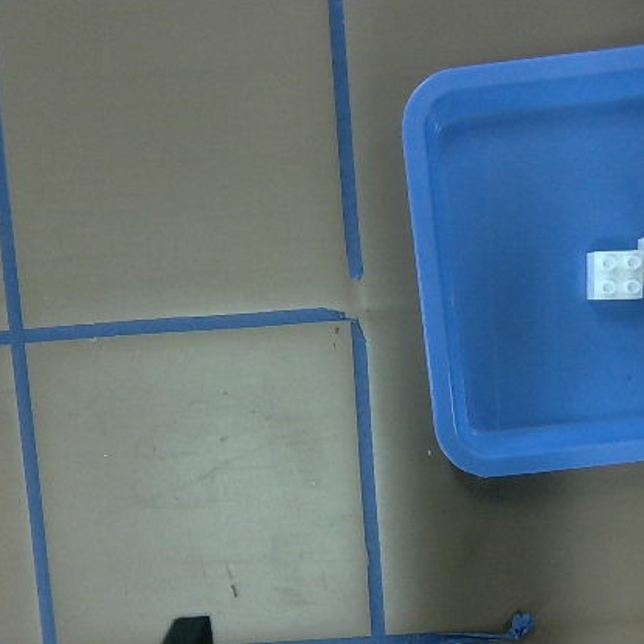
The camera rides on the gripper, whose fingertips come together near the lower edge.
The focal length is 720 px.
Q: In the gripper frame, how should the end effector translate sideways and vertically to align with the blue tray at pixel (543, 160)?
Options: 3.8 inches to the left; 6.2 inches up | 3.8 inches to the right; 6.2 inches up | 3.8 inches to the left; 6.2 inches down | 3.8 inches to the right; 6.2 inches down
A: 3.8 inches to the right; 6.2 inches up
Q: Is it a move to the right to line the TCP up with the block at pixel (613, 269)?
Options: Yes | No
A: Yes
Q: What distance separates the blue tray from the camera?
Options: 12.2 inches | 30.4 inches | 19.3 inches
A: 19.3 inches
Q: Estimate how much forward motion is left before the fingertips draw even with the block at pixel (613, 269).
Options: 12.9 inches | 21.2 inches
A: 12.9 inches
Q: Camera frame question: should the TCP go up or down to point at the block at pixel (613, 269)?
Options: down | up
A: up
